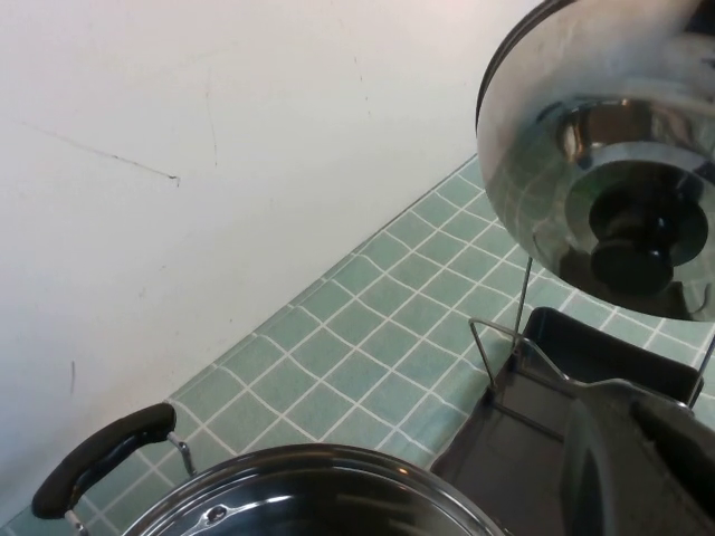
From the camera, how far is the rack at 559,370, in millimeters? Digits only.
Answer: 576
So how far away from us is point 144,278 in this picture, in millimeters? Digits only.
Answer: 460
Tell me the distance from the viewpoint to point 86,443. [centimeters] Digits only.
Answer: 34.8
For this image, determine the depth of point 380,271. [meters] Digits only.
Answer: 0.654
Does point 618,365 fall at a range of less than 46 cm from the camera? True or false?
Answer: false
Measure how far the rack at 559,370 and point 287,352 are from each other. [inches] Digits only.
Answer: 9.1
